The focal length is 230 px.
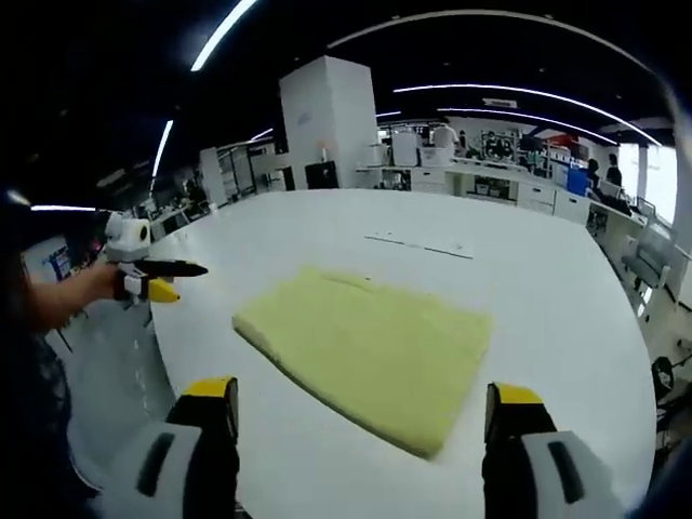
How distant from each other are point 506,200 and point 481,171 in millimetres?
2208

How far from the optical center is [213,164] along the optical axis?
178.40 inches

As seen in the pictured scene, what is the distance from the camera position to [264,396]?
0.234 meters

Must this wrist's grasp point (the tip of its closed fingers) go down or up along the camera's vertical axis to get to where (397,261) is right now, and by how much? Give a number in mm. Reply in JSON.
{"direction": "up", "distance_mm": 88}

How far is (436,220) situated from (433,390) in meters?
0.590

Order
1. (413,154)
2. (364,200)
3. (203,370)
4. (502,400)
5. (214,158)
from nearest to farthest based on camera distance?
(502,400)
(203,370)
(364,200)
(413,154)
(214,158)

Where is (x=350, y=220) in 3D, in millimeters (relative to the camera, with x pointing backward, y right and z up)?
(-777, -24, 195)

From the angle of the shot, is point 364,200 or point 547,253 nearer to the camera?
point 547,253

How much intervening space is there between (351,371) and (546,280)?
427 millimetres

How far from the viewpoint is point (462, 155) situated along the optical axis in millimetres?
4322

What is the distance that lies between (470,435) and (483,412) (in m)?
0.031

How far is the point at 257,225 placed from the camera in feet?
2.934

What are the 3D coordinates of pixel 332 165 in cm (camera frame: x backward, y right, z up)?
(-253.4, -30.7, 133.9)

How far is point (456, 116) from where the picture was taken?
15.159ft

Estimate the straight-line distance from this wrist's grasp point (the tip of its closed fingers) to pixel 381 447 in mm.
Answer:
121

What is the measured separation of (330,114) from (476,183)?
3211 millimetres

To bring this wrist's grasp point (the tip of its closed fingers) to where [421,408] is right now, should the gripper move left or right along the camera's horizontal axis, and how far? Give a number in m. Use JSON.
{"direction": "right", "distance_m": 0.056}

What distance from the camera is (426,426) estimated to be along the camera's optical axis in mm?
188

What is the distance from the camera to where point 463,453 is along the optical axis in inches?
6.03

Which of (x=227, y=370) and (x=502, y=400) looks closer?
(x=502, y=400)

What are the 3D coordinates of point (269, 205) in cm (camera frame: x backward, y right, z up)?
(-124.2, -52.2, 41.8)

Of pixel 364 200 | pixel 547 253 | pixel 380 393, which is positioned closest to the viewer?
pixel 380 393

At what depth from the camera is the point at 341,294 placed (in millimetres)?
396

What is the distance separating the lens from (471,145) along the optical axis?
4.607 meters

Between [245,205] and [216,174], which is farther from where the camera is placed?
[216,174]

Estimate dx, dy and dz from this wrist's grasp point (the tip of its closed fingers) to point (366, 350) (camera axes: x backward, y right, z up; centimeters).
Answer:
(-16.0, -0.1, -4.2)

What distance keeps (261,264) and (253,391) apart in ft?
1.239
